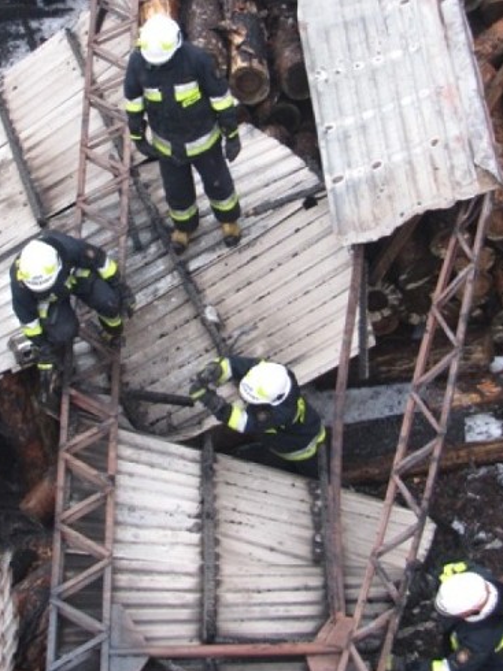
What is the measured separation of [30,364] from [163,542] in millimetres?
2126

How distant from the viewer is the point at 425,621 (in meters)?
10.4

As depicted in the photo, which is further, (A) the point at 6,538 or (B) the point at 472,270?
(A) the point at 6,538

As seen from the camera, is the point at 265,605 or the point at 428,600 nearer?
the point at 265,605

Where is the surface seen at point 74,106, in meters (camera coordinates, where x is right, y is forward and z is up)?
(-1.72, 12.10, 2.23)

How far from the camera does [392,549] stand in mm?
8952

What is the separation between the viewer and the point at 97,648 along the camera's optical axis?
335 inches

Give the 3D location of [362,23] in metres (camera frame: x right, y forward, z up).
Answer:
(0.93, 10.45, 2.61)

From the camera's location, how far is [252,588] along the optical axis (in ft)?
29.5

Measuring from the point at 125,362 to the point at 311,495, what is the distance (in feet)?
6.32

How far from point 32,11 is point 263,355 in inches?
300

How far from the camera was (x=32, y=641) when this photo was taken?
1005 cm

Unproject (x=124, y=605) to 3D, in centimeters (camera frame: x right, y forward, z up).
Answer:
(-87, 879, -183)

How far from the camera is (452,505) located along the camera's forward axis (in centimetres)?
1106

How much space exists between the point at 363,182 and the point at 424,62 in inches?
48.5

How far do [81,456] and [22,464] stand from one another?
1.91m

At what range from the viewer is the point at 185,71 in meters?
9.85

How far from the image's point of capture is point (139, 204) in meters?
11.2

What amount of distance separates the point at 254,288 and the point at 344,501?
2.00m

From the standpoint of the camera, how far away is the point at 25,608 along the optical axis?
10297mm

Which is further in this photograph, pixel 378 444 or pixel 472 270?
pixel 378 444
